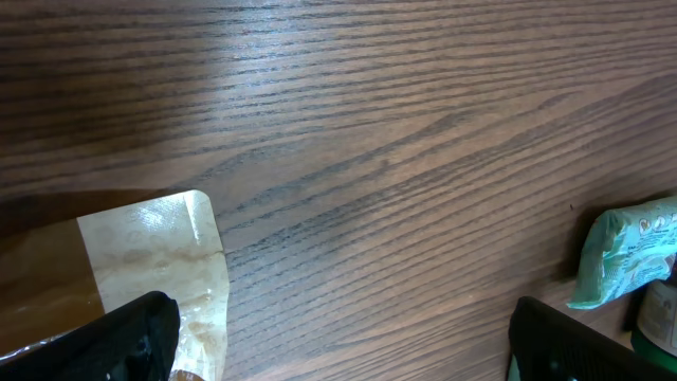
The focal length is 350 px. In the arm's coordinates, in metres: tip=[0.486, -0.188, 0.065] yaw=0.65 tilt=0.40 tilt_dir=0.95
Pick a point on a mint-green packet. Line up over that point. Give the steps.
Mint-green packet: at (630, 241)
Where the gripper would land: (280, 218)
Gap right in the picture ≈ 0.227 m
Gap up in the picture ≈ -0.042 m
Picture right, in the arm's axes = (cos(yaw), sin(yaw)) = (cos(0.65), sin(0.65)) = (0.796, 0.605)
Picture up, in the arm's axes = (-sin(yaw), cos(yaw)) = (-0.605, 0.796)
Move = gap right × picture right + gap up × picture up = 0.227 × (0.796, 0.605) + (-0.042) × (-0.605, 0.796) = (0.206, 0.104) m
Target = tip + move = (0.486, -0.188) + (0.206, 0.104) = (0.692, -0.084) m
Distance to move = √(0.206² + 0.104²) = 0.231 m
Lined up before the move (within 0.02 m)? 0.231 ≥ 0.02, so no
